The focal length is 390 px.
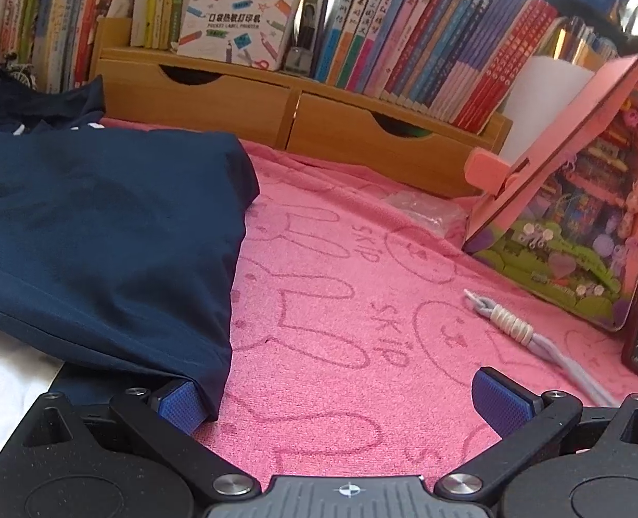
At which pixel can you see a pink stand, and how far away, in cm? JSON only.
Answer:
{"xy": [590, 191], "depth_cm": 26.7}

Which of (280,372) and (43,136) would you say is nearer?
(280,372)

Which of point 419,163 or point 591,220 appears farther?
point 419,163

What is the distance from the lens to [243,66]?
0.37m

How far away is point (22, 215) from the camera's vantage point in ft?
0.55

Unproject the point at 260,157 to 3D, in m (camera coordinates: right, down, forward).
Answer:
(-0.059, -0.103, 0.385)

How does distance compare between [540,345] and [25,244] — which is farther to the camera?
[540,345]

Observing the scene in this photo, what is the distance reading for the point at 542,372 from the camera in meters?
0.21

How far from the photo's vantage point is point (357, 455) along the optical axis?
0.462 ft

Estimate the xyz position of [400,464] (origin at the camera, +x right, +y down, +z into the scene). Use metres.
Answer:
(0.032, 0.083, 0.141)

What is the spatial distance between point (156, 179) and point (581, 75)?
0.41 metres

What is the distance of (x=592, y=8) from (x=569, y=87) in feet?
0.47

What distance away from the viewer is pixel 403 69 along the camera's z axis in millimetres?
410

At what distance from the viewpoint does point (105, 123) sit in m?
0.36

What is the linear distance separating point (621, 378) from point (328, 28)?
0.44 m

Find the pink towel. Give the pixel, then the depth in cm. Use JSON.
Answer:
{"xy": [372, 315], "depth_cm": 22.2}

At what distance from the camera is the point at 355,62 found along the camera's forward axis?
0.39 m

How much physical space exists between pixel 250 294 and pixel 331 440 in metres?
0.10

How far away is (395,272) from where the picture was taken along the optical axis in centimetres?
27.1
